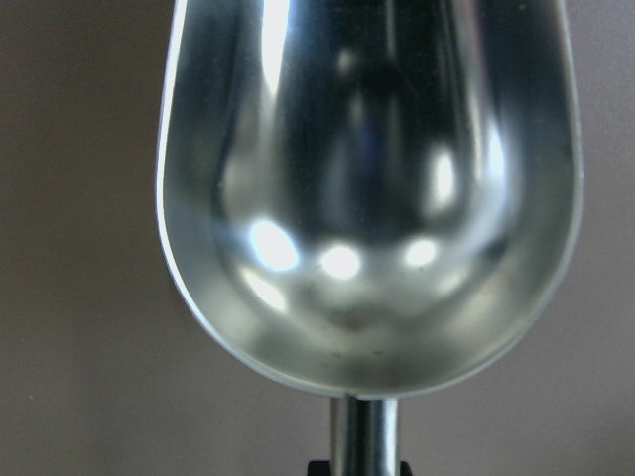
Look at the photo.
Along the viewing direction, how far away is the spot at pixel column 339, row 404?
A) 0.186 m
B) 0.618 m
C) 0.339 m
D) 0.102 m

D

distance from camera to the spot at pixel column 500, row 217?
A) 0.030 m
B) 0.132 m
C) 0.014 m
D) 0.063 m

B

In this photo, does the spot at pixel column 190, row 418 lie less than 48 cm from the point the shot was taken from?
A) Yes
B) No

A

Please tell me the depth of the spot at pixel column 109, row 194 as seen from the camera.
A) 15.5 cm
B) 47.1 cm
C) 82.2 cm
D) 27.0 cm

A

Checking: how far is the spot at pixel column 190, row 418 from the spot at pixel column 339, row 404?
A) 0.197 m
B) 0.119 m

B

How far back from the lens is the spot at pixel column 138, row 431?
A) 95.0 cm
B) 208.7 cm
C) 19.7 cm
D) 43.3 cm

C

